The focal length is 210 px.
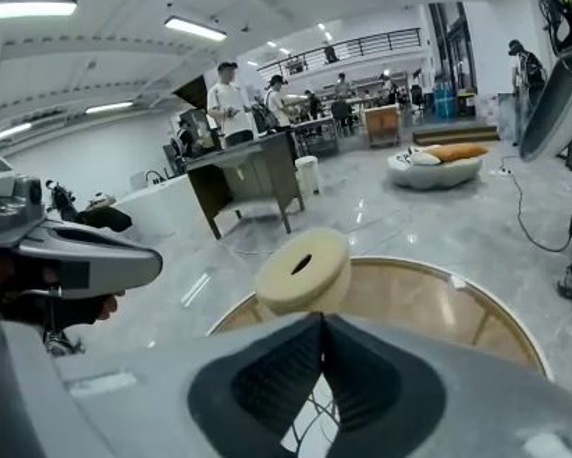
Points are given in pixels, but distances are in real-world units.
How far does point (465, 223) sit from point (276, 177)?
1386mm

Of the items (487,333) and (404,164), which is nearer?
(487,333)

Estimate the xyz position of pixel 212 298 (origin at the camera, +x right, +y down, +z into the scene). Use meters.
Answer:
(-0.480, 0.449, 1.334)

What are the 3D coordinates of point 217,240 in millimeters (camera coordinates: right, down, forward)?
(-671, 113, 2069)

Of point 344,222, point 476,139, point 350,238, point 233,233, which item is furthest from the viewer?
point 476,139

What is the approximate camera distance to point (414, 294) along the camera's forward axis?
0.41 meters

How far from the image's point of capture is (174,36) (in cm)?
259.6

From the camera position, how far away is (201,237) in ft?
7.48

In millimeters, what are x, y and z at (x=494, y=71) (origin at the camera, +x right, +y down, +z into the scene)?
(3741, -2872, 2062)

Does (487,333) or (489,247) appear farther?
(489,247)

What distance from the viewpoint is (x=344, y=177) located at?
2.57m

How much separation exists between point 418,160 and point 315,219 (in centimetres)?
101.7

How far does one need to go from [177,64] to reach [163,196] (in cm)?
338.8

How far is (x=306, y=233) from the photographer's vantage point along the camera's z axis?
1.642 ft

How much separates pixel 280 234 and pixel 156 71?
4.84 metres

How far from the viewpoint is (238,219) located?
2.37 m

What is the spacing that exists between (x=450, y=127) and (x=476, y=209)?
9.046 feet

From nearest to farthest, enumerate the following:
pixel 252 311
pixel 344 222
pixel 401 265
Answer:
pixel 401 265 → pixel 252 311 → pixel 344 222

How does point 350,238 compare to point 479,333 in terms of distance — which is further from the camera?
point 350,238

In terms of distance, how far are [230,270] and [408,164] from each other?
171.8cm

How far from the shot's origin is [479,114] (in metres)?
2.92

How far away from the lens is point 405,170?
1605 mm

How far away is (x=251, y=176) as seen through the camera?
1994mm
